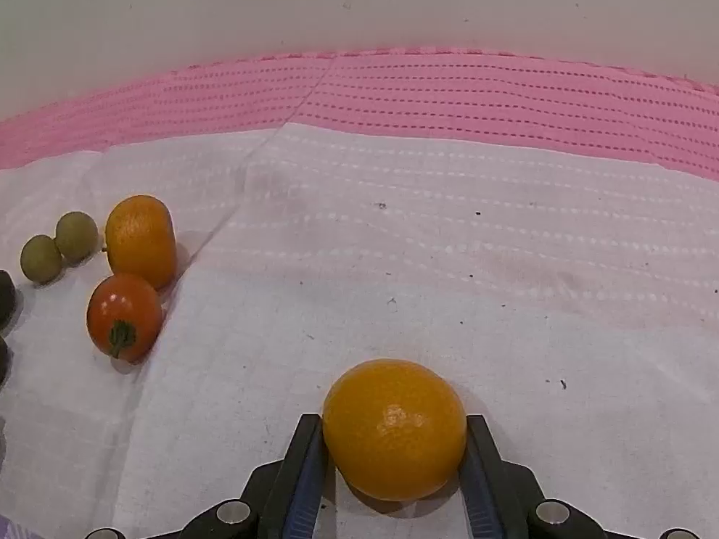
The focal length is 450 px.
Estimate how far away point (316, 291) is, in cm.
16.5
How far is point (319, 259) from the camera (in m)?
0.17
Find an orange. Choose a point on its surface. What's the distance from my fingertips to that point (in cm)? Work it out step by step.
Where the fingertips would meet: pixel (392, 433), depth ≈ 12.9 cm
Orange: pixel (393, 418), depth ≈ 10.2 cm
Ahead = object depth - fingertip depth = 10.2 - 12.9 = -2.7 cm
Right of the fingertips ≈ 0.0 cm
Down from the fingertips ≈ -1.2 cm
Total distance = √(ahead² + right² + down²) = √((-2.7)² + 0.0² + (-1.2)²) = 3.0 cm
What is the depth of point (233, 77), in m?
0.32
